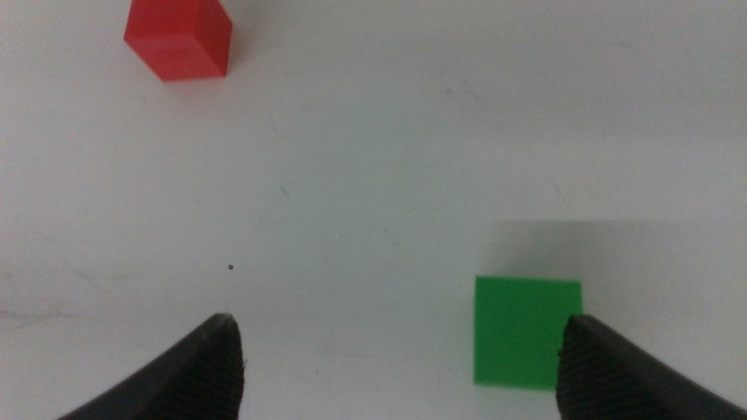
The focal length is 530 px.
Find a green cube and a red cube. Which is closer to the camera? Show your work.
Green cube: at (526, 330), depth ≈ 25.5 cm
Red cube: at (176, 37), depth ≈ 34.2 cm
Compare the depths: 25.5 < 34.2
Answer: green cube
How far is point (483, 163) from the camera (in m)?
0.336
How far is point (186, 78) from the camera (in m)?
0.383
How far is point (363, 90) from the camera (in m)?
0.365
